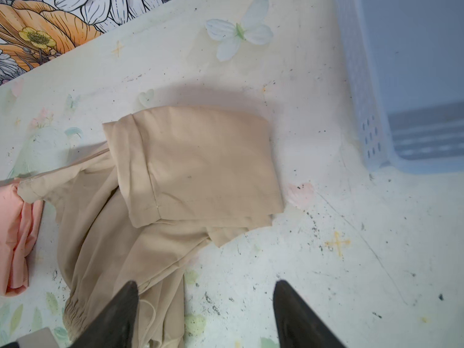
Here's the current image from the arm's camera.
### what move, relative to the hand itself, reaches the light blue basket near (x=424, y=30)
Answer in cm.
Right 25.2 cm, up 11.8 cm, forward 21.7 cm

### Sideways move to line up with the fabric near (x=177, y=187), please. Answer in cm.
Left 3.3 cm

### Looking down the gripper's axis, how far ahead of the tips is the fabric near (x=177, y=187)? Answer in cm.
Approximately 16.4 cm

